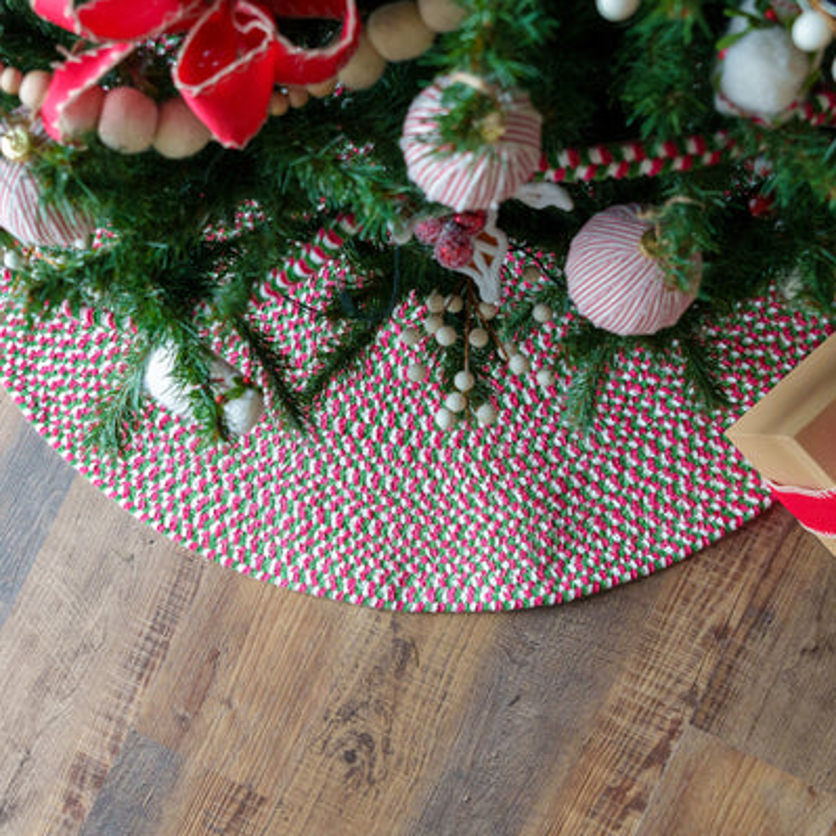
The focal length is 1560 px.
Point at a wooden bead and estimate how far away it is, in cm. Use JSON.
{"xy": [399, 32], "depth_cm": 106.1}
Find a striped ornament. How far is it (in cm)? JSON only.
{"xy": [470, 166], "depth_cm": 105.0}
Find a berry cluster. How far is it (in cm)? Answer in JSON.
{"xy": [451, 237], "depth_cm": 131.4}
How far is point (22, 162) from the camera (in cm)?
106.6
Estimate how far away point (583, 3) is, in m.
1.110
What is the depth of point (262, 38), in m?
1.063
